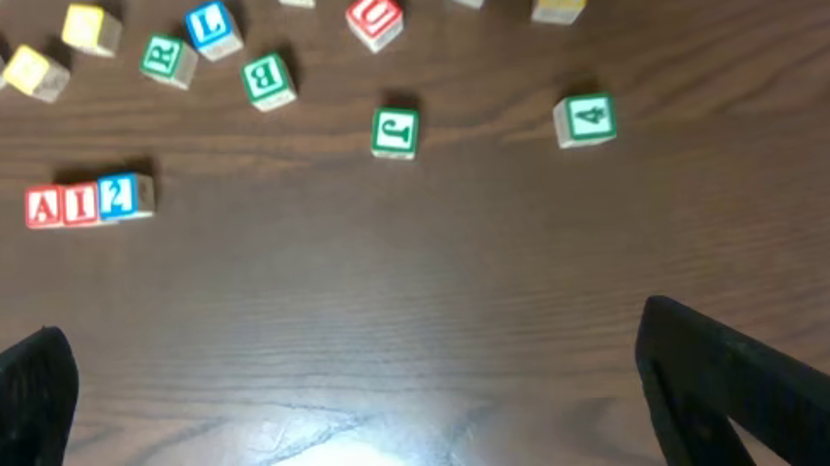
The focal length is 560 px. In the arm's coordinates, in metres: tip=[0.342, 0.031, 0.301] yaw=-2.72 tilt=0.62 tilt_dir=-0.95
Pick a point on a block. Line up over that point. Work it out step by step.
Block: at (374, 14)
Going straight down, the gripper lands at: (401, 280)
Gap right in the image ≈ -0.015 m
Gap up in the image ≈ 0.186 m
Image right, in the arm's axes = (cos(yaw), sin(yaw)) = (cos(-2.72), sin(-2.72)) = (-0.912, -0.409)
Image up, in the arm's axes = (-sin(yaw), cos(yaw)) = (0.409, -0.912)
Move = gap right × image right + gap up × image up = -0.015 × (-0.912, -0.409) + 0.186 × (0.409, -0.912) = (0.090, -0.163) m
Goal = tip + move = (0.342, 0.031) + (0.090, -0.163) = (0.432, -0.132) m
Distance to move = √(0.090² + (-0.163)²) = 0.186 m
Lined up before the move (within 0.02 m)? 0.186 ≥ 0.02, so no
